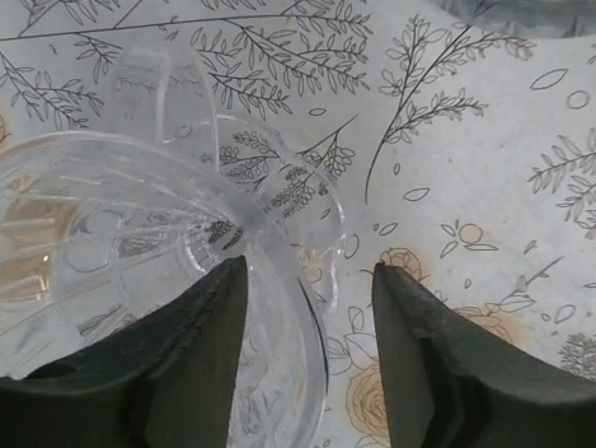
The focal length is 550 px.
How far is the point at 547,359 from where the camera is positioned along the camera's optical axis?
197 millimetres

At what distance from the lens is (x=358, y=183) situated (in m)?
0.193

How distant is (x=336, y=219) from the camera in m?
0.199

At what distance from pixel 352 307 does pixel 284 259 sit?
0.032 metres

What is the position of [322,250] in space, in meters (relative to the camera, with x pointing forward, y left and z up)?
(0.204, -0.009, -0.010)

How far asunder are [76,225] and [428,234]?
5.73 inches

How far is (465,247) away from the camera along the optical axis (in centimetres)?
19.1

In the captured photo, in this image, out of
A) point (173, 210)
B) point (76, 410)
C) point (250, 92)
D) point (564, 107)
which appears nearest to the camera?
point (76, 410)

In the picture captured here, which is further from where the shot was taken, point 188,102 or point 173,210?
point 173,210

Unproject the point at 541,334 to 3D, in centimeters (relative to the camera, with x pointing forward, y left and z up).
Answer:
(19.4, -8.8, -4.0)

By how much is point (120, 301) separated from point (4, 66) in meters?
0.104

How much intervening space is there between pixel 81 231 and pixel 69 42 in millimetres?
77

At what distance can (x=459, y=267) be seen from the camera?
19.4cm

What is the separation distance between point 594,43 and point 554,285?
0.265 ft

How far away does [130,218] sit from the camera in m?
0.227

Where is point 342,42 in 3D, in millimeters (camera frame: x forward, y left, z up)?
(180, -15, 60)

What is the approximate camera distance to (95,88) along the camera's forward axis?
0.674ft

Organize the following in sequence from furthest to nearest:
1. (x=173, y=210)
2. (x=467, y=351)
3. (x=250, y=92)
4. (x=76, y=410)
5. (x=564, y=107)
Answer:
1. (x=173, y=210)
2. (x=250, y=92)
3. (x=564, y=107)
4. (x=467, y=351)
5. (x=76, y=410)

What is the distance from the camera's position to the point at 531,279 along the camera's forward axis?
0.189 meters

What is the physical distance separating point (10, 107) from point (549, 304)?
21.7 centimetres

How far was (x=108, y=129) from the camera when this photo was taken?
8.24 inches

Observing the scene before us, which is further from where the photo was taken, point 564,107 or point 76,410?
point 564,107

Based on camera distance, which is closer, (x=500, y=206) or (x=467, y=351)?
(x=467, y=351)
